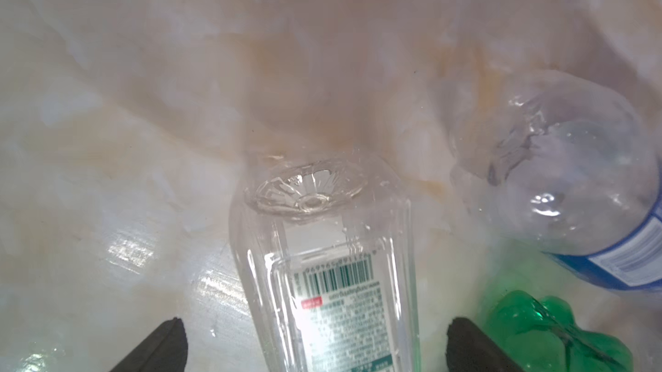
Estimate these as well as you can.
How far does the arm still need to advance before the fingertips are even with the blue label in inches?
1.0 inches.
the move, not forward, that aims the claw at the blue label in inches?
Right 5.1 inches, up 0.2 inches.
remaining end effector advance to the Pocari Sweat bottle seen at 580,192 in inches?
1.1 inches.
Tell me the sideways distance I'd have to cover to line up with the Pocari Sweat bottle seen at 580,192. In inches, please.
Right 3.7 inches.
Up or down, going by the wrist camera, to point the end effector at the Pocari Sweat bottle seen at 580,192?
Up.
